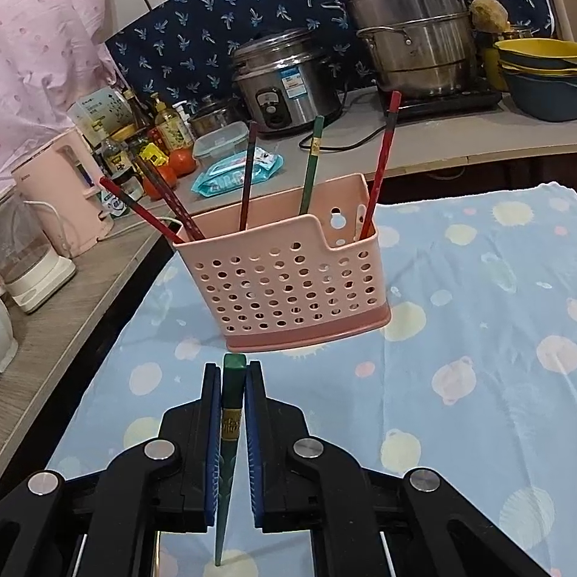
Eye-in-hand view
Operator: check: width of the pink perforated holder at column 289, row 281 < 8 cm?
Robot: no
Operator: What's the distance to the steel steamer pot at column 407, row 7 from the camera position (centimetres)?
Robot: 53.0 cm
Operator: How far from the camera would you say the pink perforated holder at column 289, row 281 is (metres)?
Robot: 0.345 m
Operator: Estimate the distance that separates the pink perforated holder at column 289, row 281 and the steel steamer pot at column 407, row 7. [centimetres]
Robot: 63.9 cm
